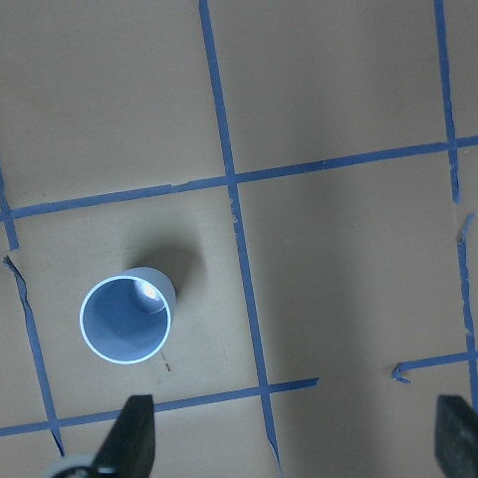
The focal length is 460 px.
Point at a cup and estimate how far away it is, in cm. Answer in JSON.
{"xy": [125, 319], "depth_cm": 48.8}
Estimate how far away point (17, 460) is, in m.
0.523
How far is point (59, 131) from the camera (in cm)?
48.0
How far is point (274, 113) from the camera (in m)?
0.486
